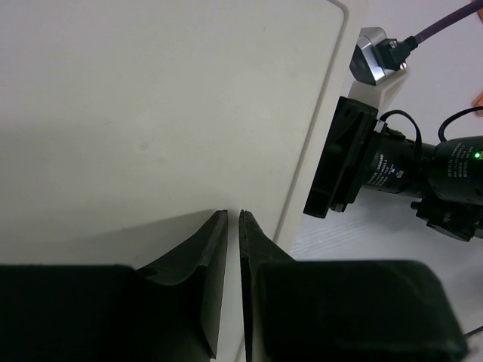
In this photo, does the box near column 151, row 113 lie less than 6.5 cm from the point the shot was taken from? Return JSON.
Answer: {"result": false}
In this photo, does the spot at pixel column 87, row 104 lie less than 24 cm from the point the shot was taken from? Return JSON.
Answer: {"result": true}
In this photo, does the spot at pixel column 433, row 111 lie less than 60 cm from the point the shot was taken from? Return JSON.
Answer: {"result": true}
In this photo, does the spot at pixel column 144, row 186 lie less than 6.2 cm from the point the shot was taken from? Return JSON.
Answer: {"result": false}
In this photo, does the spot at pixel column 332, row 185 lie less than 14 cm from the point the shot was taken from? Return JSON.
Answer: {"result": false}
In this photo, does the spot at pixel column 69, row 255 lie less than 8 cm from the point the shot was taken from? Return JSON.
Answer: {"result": false}
